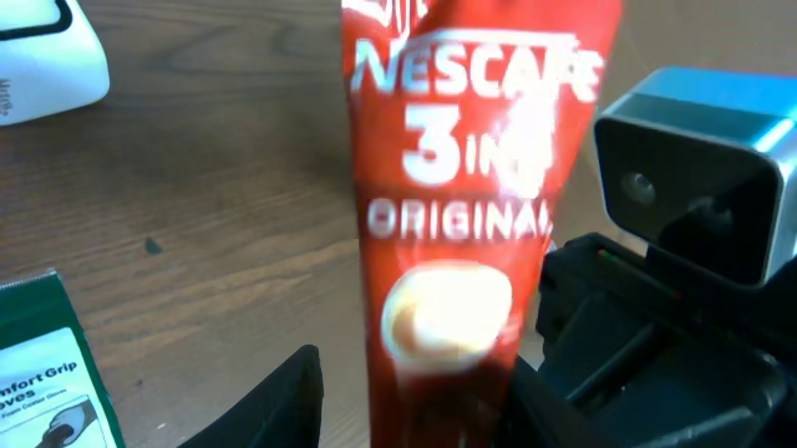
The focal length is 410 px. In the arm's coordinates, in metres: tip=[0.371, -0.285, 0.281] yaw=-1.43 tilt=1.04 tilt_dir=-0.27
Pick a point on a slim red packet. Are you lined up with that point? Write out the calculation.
Slim red packet: pixel (475, 72)
Spot straight below the gripper: (187, 400)
Gap right in the picture ≈ -0.030 m (measured parallel to the ground, though from here the point appears right of the landing spot)
Gap up in the picture ≈ 0.026 m
Picture right, in the arm's axes = (cos(yaw), sin(yaw)) = (cos(-1.43), sin(-1.43)) = (0.140, -0.990)
Picture up, in the arm's axes = (-sin(yaw), cos(yaw)) = (0.990, 0.140)
Move = gap right * picture right + gap up * picture up = -0.030 * (0.140, -0.990) + 0.026 * (0.990, 0.140) = (0.022, 0.033) m
Goal = tip + move = (0.371, -0.285) + (0.022, 0.033) = (0.393, -0.252) m
Length of the move = sqrt(0.022^2 + 0.033^2) = 0.040 m
Lined up (within 0.02 m)? 0.040 >= 0.02, so no
